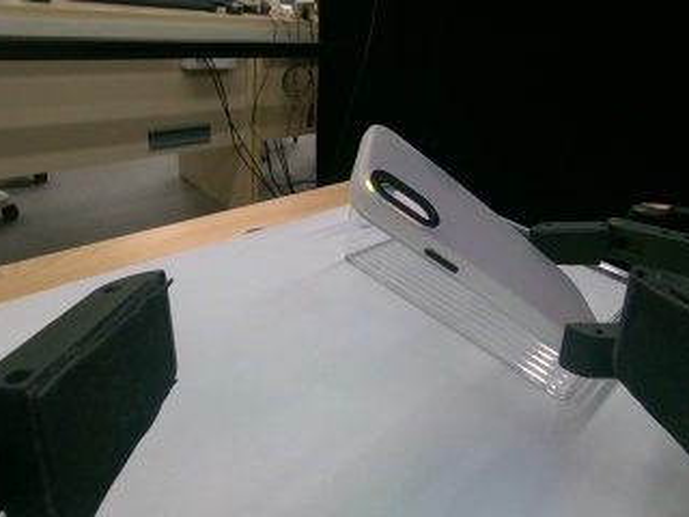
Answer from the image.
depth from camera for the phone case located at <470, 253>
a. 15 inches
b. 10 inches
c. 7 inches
c.
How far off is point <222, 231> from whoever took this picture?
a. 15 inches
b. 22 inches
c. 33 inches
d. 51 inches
b.
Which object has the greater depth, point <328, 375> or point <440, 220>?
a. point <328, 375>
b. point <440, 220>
a.
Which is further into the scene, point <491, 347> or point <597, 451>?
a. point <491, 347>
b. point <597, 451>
a.
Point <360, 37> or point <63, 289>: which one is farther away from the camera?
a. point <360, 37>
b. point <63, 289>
a.
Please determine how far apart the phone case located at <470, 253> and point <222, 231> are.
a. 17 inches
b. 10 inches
a.
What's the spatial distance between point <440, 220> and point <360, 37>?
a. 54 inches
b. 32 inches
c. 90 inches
a.
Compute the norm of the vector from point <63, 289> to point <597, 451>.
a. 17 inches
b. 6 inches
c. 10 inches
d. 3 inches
a.
